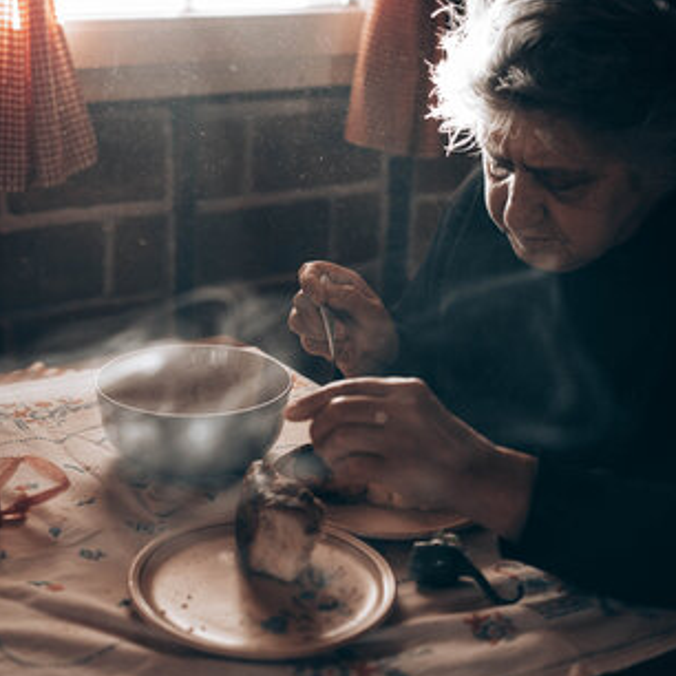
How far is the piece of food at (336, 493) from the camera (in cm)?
116.9
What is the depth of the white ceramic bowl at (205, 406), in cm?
122.3
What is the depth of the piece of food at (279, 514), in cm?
100.2
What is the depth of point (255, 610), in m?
0.989
